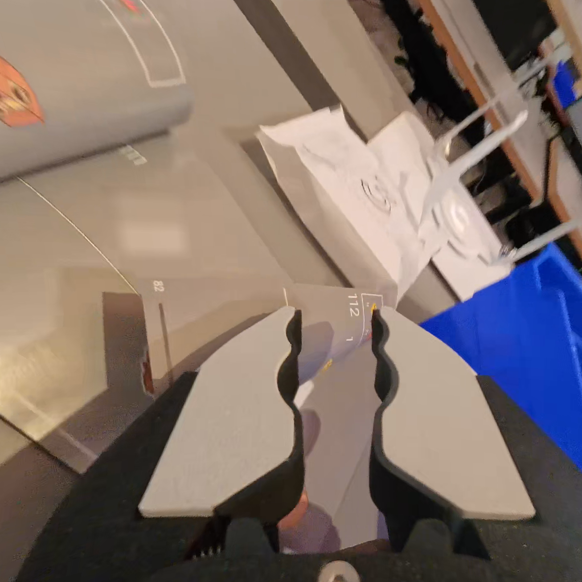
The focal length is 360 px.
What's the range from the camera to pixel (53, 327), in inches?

about 5.1 in

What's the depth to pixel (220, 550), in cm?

about 6.3 cm

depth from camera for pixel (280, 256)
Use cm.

about 20.9 cm

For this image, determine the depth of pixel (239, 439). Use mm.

about 74 mm

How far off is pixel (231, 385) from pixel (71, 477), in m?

about 0.071 m

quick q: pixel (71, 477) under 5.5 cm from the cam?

no

